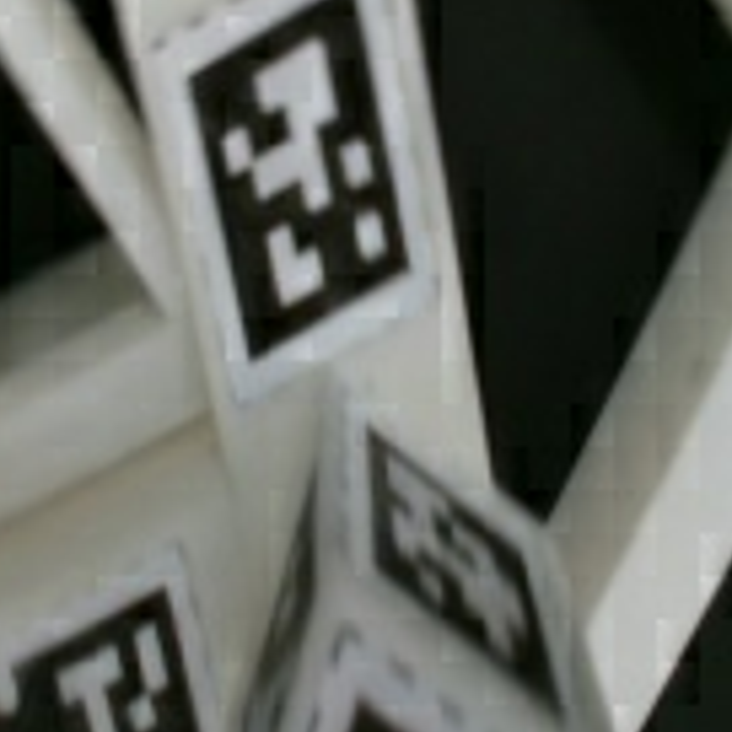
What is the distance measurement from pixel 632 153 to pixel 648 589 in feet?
0.184

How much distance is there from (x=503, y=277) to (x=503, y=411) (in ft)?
0.063

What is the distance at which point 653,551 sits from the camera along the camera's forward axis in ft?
0.606

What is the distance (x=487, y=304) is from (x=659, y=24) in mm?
52

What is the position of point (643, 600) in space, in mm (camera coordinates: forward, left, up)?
(187, -60, -29)

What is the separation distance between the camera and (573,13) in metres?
0.190

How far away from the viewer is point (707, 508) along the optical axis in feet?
0.602

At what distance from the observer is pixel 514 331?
203 mm

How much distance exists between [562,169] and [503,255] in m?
0.018

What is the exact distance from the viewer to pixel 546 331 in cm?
20.4

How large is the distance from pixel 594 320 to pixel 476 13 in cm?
5.1

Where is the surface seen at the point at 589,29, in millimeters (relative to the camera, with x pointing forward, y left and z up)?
(190, -50, 43)

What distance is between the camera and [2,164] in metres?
0.185

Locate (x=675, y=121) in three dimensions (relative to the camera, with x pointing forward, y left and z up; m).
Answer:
(0.195, -0.071, 0.032)

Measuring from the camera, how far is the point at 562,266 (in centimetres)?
20.1

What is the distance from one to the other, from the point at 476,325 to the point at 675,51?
0.187 feet

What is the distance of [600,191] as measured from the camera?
0.198 meters

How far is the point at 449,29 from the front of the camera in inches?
7.40
